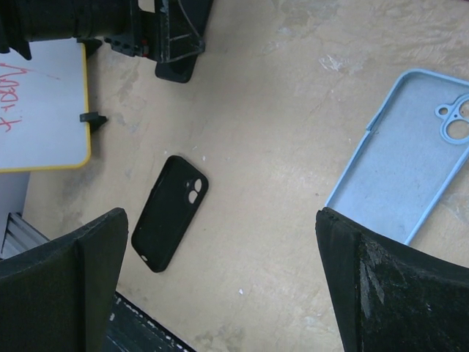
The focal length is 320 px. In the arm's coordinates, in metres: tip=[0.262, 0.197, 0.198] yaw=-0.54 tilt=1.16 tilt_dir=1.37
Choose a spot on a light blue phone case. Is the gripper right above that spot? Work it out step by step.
Light blue phone case: pixel (412, 152)
Spot straight below the gripper: (345, 220)
Gap right in the image ≈ 0.059 m
Gap up in the image ≈ 0.055 m
Image right, in the arm's axes = (cos(yaw), sin(yaw)) = (cos(-0.54), sin(-0.54)) = (0.858, -0.514)
Image up, in the arm's axes = (-sin(yaw), cos(yaw)) = (0.514, 0.858)
Move = gap right · image right + gap up · image up = 0.059 · (0.858, -0.514) + 0.055 · (0.514, 0.858) = (0.079, 0.017) m
Goal = tip + move = (0.262, 0.197) + (0.079, 0.017) = (0.341, 0.214) m
Distance to move = √(0.079² + 0.017²) = 0.081 m
Lined up (within 0.02 m)? 0.081 ≥ 0.02, so no
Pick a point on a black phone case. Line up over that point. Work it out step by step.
Black phone case: pixel (168, 213)
Spot straight below the gripper: (345, 220)
Gap right in the image ≈ -0.232 m
Gap up in the image ≈ 0.013 m
Image right, in the arm's axes = (cos(yaw), sin(yaw)) = (cos(-0.54), sin(-0.54)) = (0.858, -0.514)
Image up, in the arm's axes = (-sin(yaw), cos(yaw)) = (0.514, 0.858)
Move = gap right · image right + gap up · image up = -0.232 · (0.858, -0.514) + 0.013 · (0.514, 0.858) = (-0.192, 0.130) m
Goal = tip + move = (0.262, 0.197) + (-0.192, 0.130) = (0.070, 0.327) m
Distance to move = √((-0.192)² + 0.130²) = 0.232 m
Lined up before the move (within 0.02 m)? 0.232 ≥ 0.02, so no
